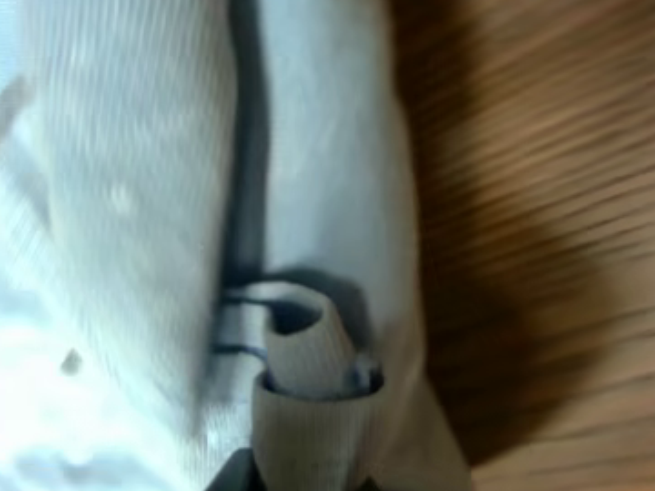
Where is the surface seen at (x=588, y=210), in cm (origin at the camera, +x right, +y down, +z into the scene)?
(4.7, -0.6, 11.1)

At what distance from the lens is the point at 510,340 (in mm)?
133

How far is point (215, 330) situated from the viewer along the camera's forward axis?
0.134 m

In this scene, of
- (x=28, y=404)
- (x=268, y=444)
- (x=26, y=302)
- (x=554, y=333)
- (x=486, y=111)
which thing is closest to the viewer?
(x=268, y=444)

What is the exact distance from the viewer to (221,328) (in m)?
0.134

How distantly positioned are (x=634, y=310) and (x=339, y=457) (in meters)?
0.070

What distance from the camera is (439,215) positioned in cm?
12.1

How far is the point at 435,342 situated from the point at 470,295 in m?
0.017

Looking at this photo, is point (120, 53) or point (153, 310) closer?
point (120, 53)

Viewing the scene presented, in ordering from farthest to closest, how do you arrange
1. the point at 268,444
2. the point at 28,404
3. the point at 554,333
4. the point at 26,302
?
the point at 28,404, the point at 26,302, the point at 554,333, the point at 268,444

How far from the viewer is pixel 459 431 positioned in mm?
154

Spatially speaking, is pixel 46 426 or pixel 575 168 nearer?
pixel 575 168

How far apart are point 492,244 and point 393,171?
2.7 centimetres

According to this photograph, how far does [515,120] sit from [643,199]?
0.086 feet

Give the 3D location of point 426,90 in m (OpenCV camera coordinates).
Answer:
(0.018, -0.028, 0.108)

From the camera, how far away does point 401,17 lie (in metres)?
0.103

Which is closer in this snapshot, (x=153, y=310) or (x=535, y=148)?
(x=535, y=148)

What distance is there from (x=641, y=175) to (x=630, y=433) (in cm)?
6.4

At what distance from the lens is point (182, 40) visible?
105 millimetres

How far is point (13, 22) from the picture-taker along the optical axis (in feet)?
0.414

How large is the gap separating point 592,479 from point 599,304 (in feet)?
0.178

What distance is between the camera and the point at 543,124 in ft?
0.345

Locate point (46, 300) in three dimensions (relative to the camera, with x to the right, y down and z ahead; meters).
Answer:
(-0.085, 0.017, 0.172)
